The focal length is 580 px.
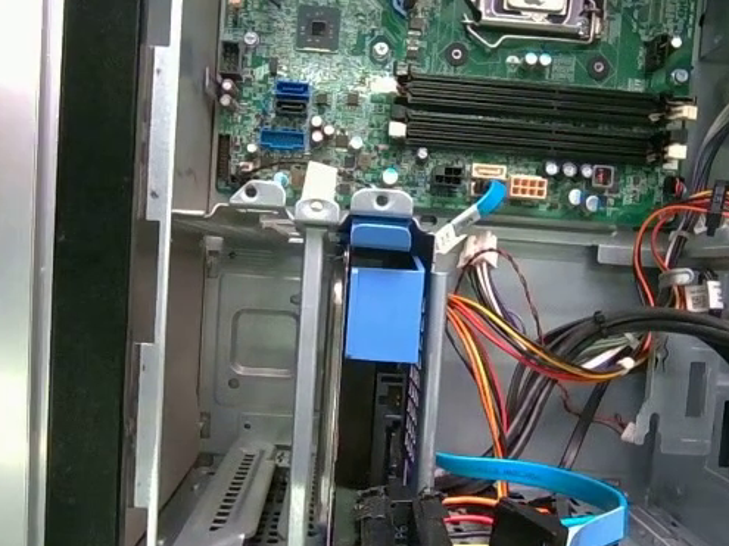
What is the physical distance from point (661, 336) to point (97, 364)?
0.245 meters

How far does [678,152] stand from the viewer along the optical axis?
29.6 cm

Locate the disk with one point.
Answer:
(382, 325)

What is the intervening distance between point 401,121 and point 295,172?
61 mm

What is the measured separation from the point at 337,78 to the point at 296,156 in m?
0.047

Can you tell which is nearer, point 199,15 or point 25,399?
point 199,15

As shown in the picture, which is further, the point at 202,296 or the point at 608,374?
the point at 202,296

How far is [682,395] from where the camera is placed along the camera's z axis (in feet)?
0.903

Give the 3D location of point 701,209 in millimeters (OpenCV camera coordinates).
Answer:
(163, -31, 283)

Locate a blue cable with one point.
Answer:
(560, 486)

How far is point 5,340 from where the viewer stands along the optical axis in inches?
12.55

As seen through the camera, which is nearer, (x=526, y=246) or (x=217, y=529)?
(x=217, y=529)

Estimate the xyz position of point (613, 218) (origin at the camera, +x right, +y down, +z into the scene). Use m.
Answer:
(0.135, -0.029, 0.317)

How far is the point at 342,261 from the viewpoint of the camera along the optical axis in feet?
0.576

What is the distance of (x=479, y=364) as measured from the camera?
10.36 inches

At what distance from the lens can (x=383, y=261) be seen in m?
0.171

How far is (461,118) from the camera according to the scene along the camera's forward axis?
30.8cm

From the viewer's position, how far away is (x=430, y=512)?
140 mm

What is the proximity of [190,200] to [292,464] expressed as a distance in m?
0.146

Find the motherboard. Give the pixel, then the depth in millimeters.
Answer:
(477, 64), 313 millimeters
